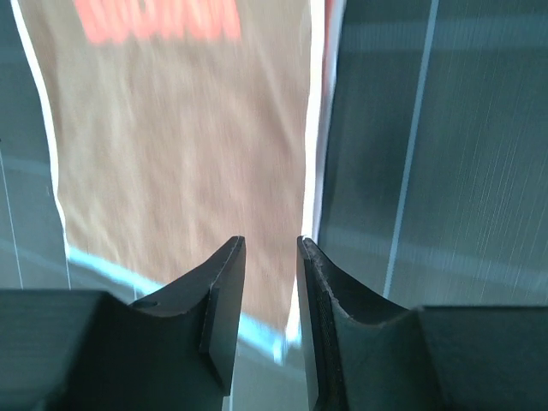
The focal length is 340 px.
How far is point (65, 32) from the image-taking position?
25.7cm

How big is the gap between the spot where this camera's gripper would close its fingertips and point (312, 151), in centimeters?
6.3

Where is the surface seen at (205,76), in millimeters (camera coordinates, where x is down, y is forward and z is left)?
(-80, 207, 43)

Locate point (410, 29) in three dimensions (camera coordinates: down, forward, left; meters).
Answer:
(-0.083, 0.157, -0.064)

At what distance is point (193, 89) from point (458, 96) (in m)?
0.152

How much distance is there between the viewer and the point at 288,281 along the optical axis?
0.210 metres

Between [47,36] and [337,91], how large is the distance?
0.244 metres

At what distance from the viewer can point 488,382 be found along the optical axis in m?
0.029

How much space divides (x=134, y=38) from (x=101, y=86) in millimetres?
55

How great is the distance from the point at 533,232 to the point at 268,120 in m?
0.143

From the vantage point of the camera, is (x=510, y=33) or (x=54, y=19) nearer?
(x=510, y=33)

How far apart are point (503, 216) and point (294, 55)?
5.09 inches

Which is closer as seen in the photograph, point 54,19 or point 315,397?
point 315,397

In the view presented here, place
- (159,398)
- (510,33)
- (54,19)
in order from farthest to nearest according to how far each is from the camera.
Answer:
(54,19)
(510,33)
(159,398)

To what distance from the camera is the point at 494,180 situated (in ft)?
0.505

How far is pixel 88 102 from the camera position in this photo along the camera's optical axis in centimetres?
26.8

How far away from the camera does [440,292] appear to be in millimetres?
176

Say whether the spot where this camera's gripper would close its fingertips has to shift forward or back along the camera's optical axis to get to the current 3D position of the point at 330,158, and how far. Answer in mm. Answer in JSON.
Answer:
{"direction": "forward", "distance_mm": 40}

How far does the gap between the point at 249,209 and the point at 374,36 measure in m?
0.119

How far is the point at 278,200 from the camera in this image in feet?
0.664

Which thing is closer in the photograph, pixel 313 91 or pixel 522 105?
pixel 522 105

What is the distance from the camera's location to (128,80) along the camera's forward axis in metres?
0.240

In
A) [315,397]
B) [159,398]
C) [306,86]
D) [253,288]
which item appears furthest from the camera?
[253,288]

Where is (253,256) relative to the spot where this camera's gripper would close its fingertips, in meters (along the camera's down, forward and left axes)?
(0.016, 0.070, 0.012)

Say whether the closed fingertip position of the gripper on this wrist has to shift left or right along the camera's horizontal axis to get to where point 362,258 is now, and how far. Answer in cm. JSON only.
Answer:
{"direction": "right", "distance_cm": 5.3}

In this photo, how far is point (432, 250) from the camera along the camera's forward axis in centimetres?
17.4

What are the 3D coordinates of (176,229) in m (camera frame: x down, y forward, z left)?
(0.018, 0.247, 0.072)
